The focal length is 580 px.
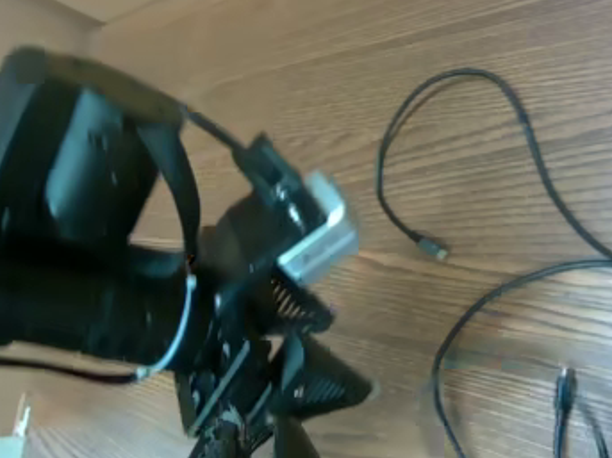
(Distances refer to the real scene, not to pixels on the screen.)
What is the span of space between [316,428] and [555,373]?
9.25 inches

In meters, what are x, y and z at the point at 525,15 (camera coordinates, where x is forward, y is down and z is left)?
(0.489, -0.177, -0.180)

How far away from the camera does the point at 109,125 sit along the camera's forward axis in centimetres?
20.3

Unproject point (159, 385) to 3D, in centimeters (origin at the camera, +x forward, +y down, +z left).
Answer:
(74.5, 20.5, 19.2)

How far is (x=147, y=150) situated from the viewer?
21.2 cm

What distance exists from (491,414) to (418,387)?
0.217ft

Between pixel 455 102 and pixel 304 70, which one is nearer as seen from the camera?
pixel 455 102

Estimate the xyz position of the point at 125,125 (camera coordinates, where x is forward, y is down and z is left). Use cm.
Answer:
(20.4, -3.7, 6.5)

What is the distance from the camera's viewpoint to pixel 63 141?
203 mm

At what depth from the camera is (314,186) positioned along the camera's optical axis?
0.27m

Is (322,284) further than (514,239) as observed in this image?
Yes

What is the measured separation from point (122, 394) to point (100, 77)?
0.67 meters

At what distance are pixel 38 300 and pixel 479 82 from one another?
410mm

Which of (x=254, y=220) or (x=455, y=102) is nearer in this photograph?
(x=254, y=220)

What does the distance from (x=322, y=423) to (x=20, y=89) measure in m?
0.45

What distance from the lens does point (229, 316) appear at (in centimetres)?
27.3

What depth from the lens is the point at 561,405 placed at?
417 millimetres

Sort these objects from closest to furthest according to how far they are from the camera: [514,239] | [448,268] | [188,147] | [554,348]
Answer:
[554,348]
[514,239]
[448,268]
[188,147]

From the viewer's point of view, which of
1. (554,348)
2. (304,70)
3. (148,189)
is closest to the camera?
(148,189)

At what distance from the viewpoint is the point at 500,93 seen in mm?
493

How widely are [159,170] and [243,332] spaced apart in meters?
0.09

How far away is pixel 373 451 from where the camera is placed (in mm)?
518

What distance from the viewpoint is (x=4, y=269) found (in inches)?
8.62
